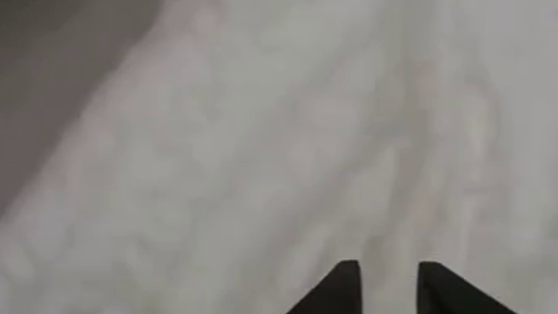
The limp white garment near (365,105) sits 14.4 centimeters from the gripper's fingertips.
